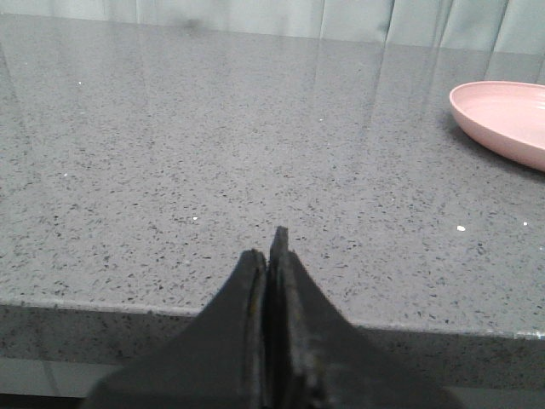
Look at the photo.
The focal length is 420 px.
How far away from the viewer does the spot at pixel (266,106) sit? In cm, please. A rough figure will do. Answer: 42
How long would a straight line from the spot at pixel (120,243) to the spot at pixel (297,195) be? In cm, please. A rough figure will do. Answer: 11
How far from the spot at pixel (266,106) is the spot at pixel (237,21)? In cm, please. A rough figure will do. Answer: 38
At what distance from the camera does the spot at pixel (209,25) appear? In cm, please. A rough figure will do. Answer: 74
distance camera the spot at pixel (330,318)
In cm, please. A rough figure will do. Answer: 8
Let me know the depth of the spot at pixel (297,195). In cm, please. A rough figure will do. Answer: 28
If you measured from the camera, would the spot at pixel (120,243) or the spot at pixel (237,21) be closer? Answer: spot at pixel (120,243)
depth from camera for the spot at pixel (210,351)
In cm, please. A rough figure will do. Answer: 7
